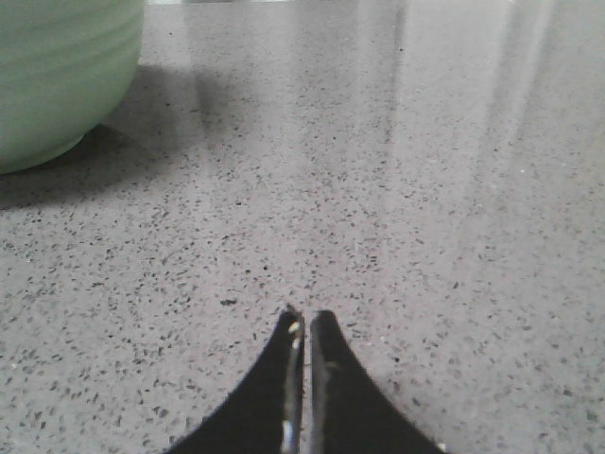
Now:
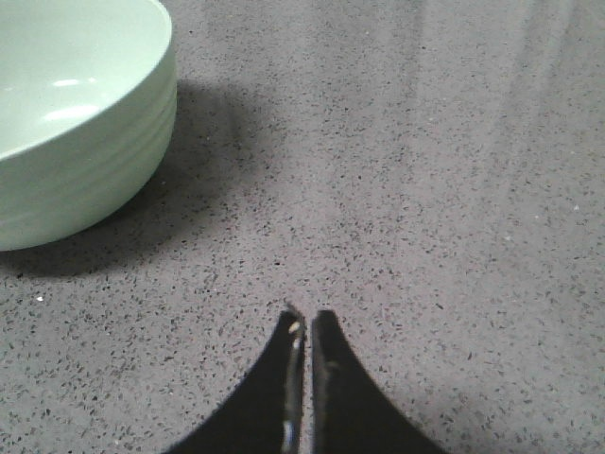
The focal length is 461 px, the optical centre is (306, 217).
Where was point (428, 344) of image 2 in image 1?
[408, 275]
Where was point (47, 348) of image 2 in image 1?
out of view
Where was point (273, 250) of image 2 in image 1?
[235, 192]
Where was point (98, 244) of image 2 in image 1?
[36, 184]
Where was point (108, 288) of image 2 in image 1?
[38, 220]
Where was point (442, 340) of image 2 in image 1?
[424, 271]
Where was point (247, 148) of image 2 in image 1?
[216, 114]
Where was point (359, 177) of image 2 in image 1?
[334, 138]
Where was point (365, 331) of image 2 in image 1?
[335, 263]
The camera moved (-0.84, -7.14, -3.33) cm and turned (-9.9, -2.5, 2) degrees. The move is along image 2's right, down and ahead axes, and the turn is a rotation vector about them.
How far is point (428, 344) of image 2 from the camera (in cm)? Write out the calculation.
Match in image 1: (408, 275)
Lens distortion: small
With the camera's turn undone = (408, 275) rotated by (9.9, 2.5, -2) degrees = (429, 191)
Parallax in y = 191 - 344 = -153 px
Pixels from centre = 191 - 217 = -26 px
Depth = (focal length × move down - pixels from centre × move ahead) / parallax = (461 × (-7.14) - (-26) × (-3.33)) / (-153) = (-3291.54 - 86.58) / (-153) = -3378.12 / (-153) = 22.1 cm
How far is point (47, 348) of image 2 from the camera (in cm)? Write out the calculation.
Match in image 1: out of view, so can't triangulate
Depth by eye ≈ 23.3 cm
